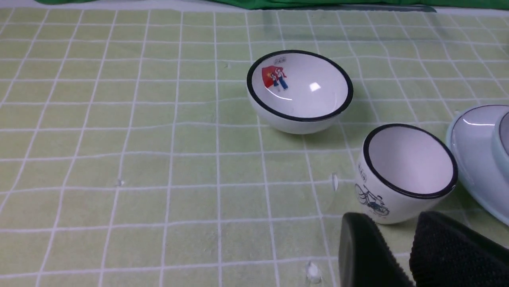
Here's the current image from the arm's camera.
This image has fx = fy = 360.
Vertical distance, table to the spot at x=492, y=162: 1.2 in
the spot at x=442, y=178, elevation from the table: 2.6 in
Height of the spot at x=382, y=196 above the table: 2.4 in
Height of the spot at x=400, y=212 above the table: 1.8 in
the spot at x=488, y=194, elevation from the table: 0.6 in
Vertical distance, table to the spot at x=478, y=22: 0.0 in
